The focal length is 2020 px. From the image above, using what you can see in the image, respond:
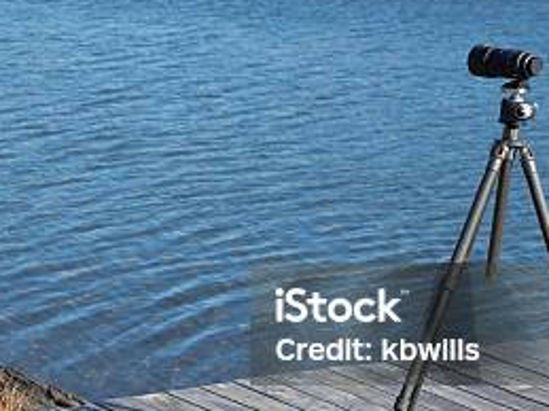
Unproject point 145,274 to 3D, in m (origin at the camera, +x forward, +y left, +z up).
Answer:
(13.36, 0.85, -0.46)

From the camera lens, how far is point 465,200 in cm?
1607

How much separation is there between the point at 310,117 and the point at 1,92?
9.71 feet

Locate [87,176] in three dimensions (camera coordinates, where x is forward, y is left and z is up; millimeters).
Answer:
(15950, 1475, 226)

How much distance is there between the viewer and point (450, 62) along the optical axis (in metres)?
22.6

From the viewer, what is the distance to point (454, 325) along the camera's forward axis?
718cm

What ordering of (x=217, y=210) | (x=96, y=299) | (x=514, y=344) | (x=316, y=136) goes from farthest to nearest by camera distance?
1. (x=316, y=136)
2. (x=217, y=210)
3. (x=96, y=299)
4. (x=514, y=344)

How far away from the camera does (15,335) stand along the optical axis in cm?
1201

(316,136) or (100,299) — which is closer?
(100,299)

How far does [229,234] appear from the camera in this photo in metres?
14.6

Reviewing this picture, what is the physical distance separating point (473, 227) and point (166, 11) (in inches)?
778

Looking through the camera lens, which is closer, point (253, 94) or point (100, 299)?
point (100, 299)

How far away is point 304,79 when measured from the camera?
20870 mm

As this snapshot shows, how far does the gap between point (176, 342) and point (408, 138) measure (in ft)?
21.3

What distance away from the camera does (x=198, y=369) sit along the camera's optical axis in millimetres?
11667

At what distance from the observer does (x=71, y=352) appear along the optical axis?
1179 cm

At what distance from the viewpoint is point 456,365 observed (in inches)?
291

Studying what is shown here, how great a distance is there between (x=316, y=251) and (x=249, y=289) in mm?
1177

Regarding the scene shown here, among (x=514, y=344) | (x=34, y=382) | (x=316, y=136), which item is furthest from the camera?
(x=316, y=136)

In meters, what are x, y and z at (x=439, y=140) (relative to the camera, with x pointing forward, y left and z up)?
(18.16, -1.47, 0.58)

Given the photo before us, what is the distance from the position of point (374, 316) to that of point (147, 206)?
27.3 ft

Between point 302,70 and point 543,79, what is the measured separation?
9.08ft

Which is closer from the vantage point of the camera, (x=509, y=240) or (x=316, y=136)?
(x=509, y=240)
